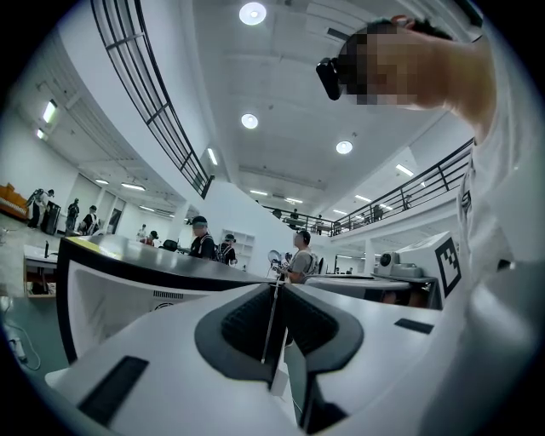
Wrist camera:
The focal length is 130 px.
Distance from camera: which is greater, the spot at (290, 209) or the spot at (241, 240)? Tell me briefly.
Answer:
The spot at (290, 209).
From the camera, how far is the spot at (385, 146) (metres)? Answer in a sentence.
Answer:
It's 3.1m away.
How much distance lies between the spot at (293, 107) and the spot at (290, 209), point to point (metres)? Answer in a sentence.
Answer:
It comes to 4.7m.
The spot at (293, 107) is less than 4.8m from camera, true?
Answer:
yep
